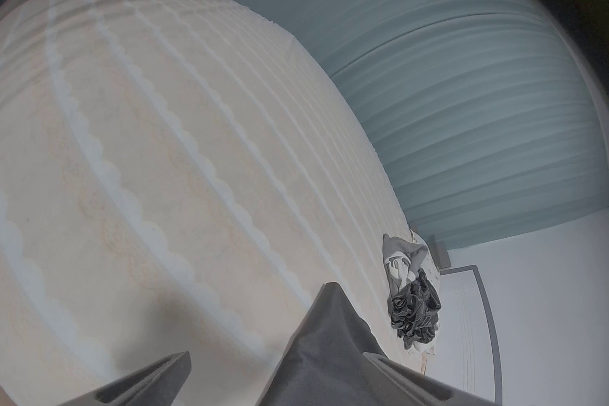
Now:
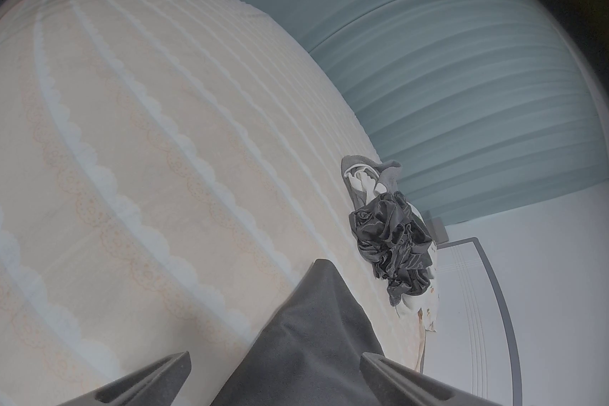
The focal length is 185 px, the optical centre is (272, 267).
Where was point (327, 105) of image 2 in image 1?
[366, 169]
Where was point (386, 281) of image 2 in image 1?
[402, 333]
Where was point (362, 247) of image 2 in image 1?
[393, 323]
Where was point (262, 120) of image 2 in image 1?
[350, 255]
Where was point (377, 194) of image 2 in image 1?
[408, 281]
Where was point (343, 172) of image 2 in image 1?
[384, 259]
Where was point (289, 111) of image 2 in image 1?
[357, 219]
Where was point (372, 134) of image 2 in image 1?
[386, 164]
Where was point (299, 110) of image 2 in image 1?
[359, 207]
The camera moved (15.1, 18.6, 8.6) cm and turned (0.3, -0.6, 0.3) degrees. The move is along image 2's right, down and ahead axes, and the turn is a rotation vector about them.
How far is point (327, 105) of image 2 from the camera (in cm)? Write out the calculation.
In image 1: (366, 169)
Lens distortion: too large to triangulate
Depth ~ 46.8 cm
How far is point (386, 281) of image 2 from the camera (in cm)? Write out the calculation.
In image 1: (402, 333)
Lens distortion: too large to triangulate
Depth ~ 43.0 cm
